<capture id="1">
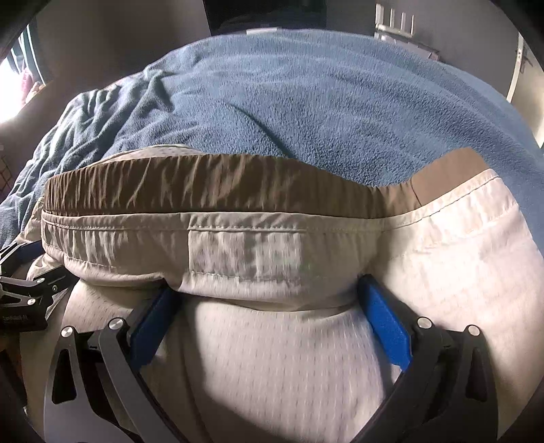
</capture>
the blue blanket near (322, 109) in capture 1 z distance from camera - 7.3 in
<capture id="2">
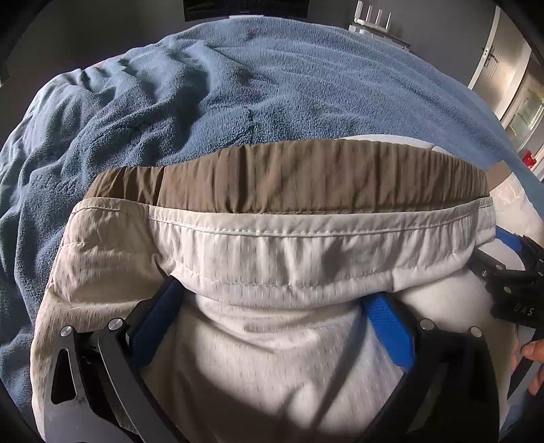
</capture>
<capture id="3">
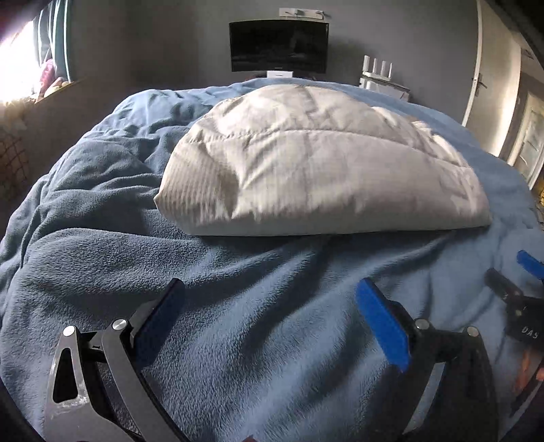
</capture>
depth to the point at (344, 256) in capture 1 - 4.0 in
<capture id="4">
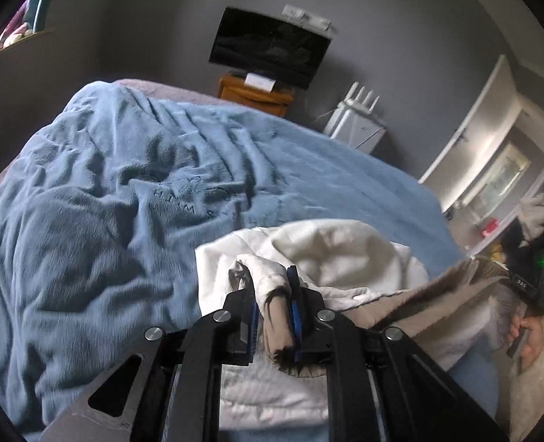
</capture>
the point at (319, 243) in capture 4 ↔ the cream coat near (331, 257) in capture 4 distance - 1.5 in
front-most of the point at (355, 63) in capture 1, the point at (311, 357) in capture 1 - the point at (311, 357) in capture 1
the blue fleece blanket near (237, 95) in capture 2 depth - 7.6 in
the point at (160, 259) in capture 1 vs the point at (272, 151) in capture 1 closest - the point at (160, 259) in capture 1
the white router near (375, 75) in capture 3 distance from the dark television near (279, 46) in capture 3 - 29.5 in
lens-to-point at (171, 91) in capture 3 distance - 24.0 in
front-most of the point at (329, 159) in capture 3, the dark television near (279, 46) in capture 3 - the point at (329, 159) in capture 3
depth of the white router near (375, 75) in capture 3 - 45.4 in
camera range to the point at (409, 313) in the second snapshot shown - 2.8 in
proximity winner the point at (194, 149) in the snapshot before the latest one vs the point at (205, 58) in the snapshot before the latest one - the point at (194, 149) in the snapshot before the latest one
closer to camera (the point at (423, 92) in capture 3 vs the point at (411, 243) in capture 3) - the point at (411, 243) in capture 3
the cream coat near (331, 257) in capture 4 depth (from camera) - 12.5 in
